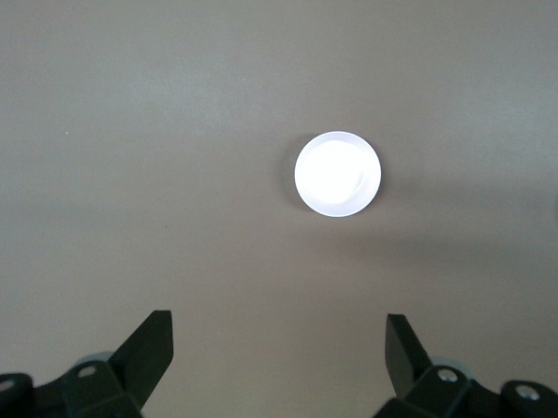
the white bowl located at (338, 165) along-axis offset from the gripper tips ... 37.0 centimetres
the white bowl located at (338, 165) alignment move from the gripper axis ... 6.2 centimetres to the right, 7.6 centimetres up
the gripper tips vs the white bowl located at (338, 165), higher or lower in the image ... lower
